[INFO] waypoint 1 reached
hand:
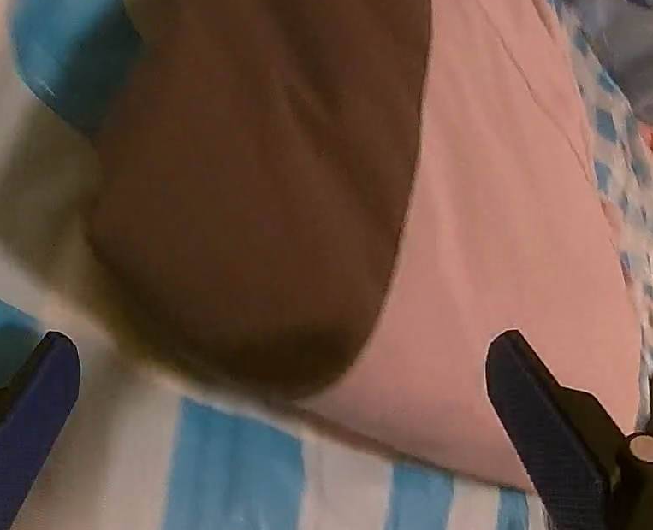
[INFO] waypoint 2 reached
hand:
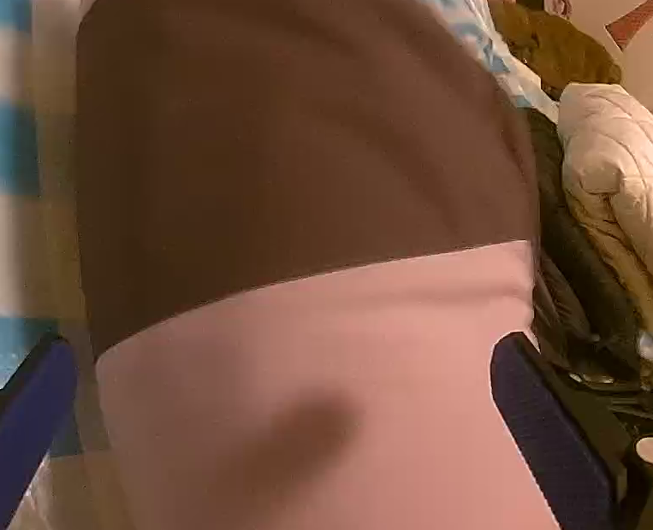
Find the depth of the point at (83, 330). The depth is 0.206 m.
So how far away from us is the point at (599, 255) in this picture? About 0.577 m from the camera.
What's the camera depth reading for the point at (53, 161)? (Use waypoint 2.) The point at (53, 161) sits about 0.227 m away.
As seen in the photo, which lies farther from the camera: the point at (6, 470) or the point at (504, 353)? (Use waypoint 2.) The point at (504, 353) is more distant.
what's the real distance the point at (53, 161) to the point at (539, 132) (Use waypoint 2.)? 0.643 m
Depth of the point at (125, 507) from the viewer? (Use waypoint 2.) Looks like 0.185 m.
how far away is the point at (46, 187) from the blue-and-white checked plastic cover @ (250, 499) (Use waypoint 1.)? About 0.109 m apart.
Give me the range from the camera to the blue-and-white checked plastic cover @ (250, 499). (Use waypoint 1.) Depth: 0.152 m.
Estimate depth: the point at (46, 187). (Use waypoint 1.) Maybe 0.121 m.
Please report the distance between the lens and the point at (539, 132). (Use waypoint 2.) Depth: 0.684 m.
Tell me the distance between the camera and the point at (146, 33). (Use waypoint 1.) Estimated at 0.157 m.
